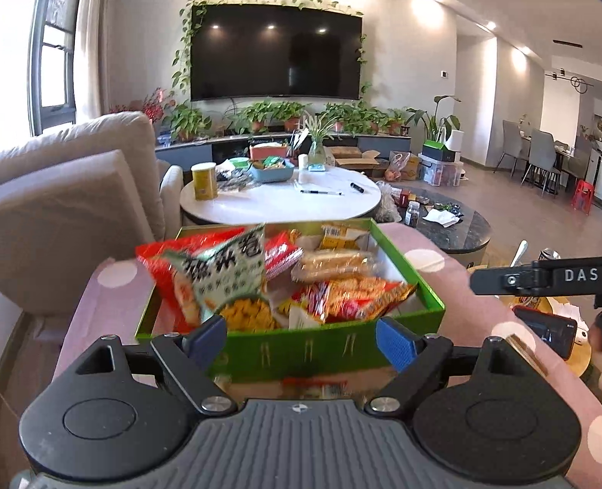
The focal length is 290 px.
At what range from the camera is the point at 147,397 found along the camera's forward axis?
0.181 ft

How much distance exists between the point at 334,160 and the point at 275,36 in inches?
49.21

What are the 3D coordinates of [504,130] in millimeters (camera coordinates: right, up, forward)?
(3006, 1714, 3229)

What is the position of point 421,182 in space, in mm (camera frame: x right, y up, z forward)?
(1167, 607, 2576)

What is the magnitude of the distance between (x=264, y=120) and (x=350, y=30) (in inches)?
50.19

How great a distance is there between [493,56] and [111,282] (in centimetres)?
473.9

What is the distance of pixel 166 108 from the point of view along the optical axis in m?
1.995

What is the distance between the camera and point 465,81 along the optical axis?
3051 millimetres

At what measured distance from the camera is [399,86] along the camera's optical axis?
262.4 centimetres

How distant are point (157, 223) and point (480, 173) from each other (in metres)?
4.187

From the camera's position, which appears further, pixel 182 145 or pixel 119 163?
pixel 182 145

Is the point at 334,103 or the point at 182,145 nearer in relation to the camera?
the point at 182,145

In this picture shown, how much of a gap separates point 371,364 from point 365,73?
114.77 inches

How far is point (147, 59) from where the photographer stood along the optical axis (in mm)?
1765

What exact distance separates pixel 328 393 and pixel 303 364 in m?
0.035

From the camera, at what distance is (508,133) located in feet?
10.529

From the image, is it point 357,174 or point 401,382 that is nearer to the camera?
point 401,382

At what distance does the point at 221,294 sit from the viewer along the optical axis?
219 millimetres

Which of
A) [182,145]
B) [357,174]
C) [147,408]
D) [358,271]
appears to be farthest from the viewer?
[182,145]

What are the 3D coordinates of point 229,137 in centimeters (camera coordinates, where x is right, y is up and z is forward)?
(-57.8, 87.2, 219.0)

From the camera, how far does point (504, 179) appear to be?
3.381m

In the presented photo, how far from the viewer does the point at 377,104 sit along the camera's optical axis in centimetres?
265.4

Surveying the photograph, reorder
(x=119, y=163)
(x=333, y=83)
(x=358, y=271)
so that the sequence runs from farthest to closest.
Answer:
(x=333, y=83), (x=119, y=163), (x=358, y=271)
